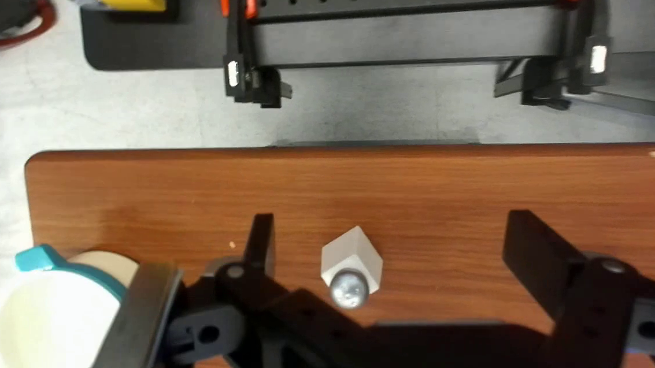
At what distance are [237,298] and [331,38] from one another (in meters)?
0.305

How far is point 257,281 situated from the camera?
11.0 centimetres

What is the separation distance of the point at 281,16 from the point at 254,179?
142mm

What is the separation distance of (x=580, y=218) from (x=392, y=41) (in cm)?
20.0

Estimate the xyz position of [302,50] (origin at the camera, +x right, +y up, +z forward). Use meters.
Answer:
(-0.022, 0.117, 0.371)

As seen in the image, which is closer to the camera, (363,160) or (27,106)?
(363,160)

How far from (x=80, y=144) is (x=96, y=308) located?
0.938 metres

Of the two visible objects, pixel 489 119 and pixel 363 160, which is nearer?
pixel 363 160

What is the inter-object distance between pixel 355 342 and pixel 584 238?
301 millimetres

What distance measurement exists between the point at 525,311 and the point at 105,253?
1.146ft

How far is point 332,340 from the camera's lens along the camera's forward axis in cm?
8.2

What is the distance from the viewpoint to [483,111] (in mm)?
1011

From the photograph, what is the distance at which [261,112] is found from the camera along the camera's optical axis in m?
1.040

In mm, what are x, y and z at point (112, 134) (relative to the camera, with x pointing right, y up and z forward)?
(-554, 127, 1079)

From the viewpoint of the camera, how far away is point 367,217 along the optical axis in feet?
1.111

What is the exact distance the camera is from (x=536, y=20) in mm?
341

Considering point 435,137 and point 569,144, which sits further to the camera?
point 435,137

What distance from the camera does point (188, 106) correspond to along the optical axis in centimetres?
104.6

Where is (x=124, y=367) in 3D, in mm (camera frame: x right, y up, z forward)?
(-39, -35, 80)

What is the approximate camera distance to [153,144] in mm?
1073

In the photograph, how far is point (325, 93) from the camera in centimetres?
103.6

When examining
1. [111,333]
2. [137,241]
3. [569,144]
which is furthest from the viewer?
[137,241]

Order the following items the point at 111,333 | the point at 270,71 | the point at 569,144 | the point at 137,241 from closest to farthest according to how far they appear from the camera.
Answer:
the point at 111,333 < the point at 569,144 < the point at 137,241 < the point at 270,71
